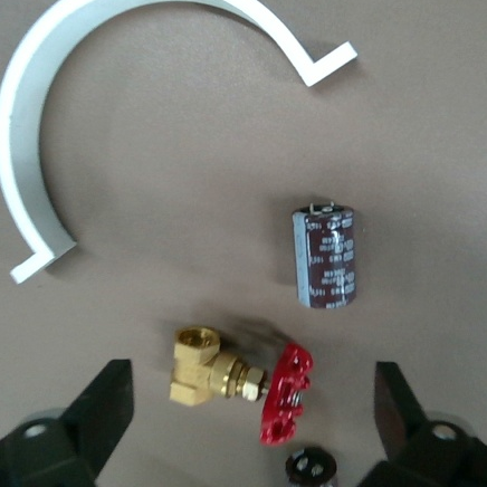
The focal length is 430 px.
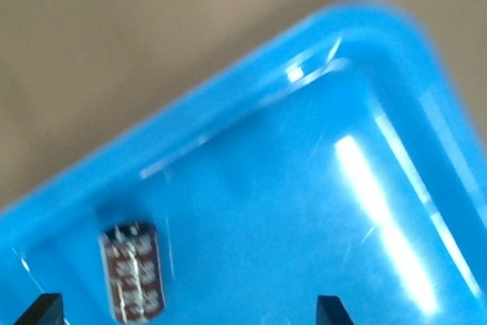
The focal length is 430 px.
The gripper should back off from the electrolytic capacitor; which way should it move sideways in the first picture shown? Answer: left
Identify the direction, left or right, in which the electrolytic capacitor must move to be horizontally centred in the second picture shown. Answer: right
